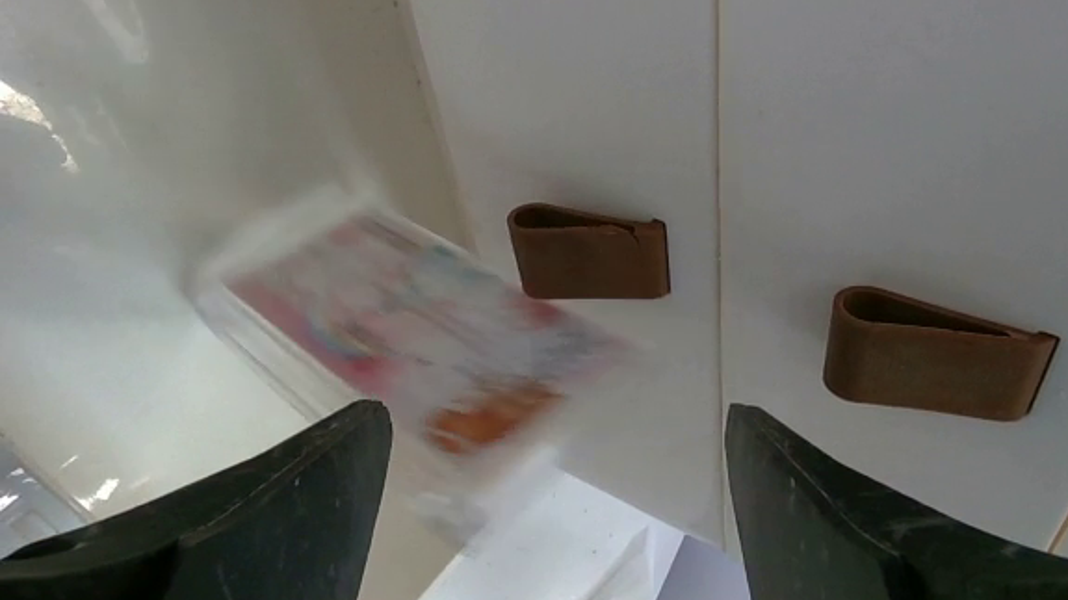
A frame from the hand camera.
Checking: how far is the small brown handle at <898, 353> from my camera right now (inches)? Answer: about 5.3 inches
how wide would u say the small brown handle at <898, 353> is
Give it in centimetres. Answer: about 2.0 centimetres
